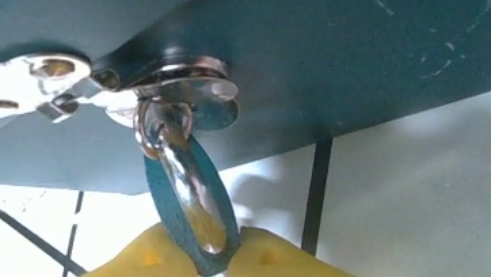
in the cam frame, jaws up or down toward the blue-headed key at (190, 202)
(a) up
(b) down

a

